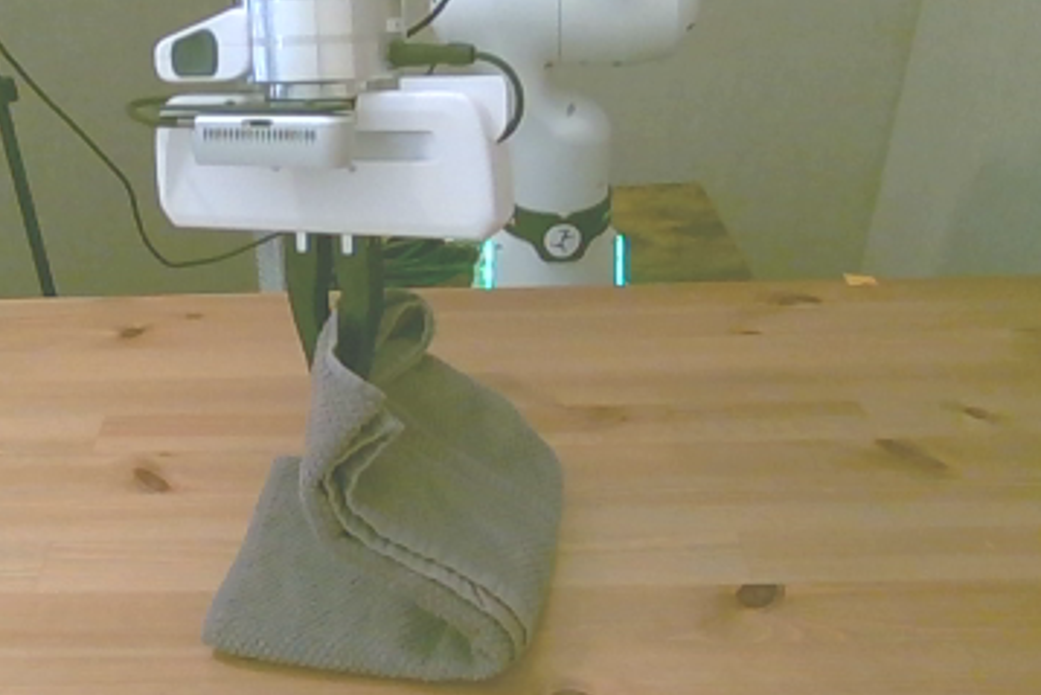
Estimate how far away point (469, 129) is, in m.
0.563
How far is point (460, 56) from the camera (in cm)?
56.7
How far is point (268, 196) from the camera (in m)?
0.619
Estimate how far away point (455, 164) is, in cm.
57.1
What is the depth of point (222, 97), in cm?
60.1
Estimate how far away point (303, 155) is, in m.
0.604
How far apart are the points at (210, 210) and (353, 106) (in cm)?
10.7
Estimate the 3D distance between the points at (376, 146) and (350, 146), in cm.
1.5
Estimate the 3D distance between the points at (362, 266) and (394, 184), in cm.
6.3
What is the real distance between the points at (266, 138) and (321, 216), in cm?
5.2
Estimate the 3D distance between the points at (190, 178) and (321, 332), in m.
0.113
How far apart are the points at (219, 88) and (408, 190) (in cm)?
11.5
